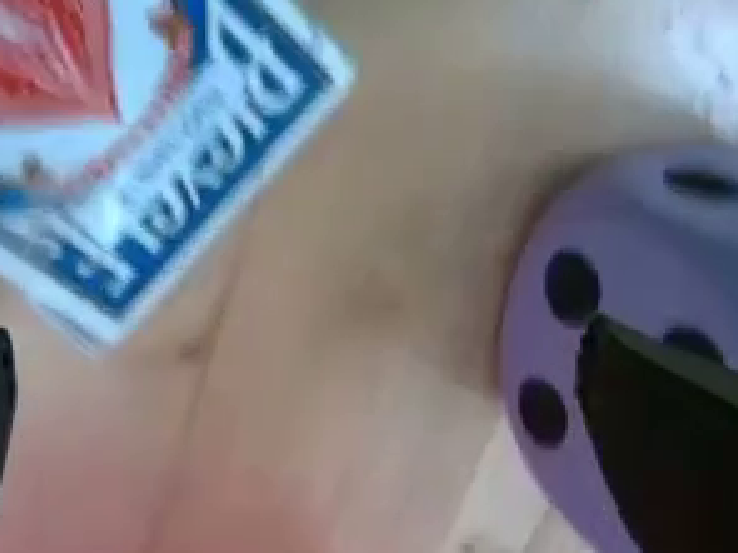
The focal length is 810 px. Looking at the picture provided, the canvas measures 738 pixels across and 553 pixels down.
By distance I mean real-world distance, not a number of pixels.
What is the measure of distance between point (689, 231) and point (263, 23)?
0.295 ft

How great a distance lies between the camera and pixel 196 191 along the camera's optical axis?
0.14 meters

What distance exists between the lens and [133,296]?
143mm

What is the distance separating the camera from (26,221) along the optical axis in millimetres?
127

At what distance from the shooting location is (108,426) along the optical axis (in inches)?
7.08

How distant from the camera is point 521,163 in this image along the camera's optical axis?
199 mm

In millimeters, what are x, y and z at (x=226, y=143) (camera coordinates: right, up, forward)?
(-25, 23, 138)

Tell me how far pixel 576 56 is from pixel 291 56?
0.08 meters

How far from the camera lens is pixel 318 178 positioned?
6.90 inches

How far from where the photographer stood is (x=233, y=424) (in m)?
0.20

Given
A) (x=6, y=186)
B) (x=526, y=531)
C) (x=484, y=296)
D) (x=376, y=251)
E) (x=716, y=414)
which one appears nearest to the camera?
(x=716, y=414)

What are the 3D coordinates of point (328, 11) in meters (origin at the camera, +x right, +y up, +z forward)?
(-0.008, 0.052, 0.159)

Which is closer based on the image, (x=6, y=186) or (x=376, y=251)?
(x=6, y=186)

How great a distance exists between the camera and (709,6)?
0.20m

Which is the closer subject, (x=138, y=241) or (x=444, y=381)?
(x=138, y=241)

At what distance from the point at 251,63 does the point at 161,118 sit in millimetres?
18

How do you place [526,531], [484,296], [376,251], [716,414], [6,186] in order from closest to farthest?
1. [716,414]
2. [6,186]
3. [376,251]
4. [484,296]
5. [526,531]

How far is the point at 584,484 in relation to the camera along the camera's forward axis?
7.27 inches

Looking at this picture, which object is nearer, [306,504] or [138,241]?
[138,241]

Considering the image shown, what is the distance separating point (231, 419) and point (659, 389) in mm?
120

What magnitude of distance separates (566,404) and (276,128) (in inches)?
3.60

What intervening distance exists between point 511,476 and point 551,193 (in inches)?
3.60

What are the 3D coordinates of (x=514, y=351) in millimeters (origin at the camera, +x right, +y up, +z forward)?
(34, -18, 205)
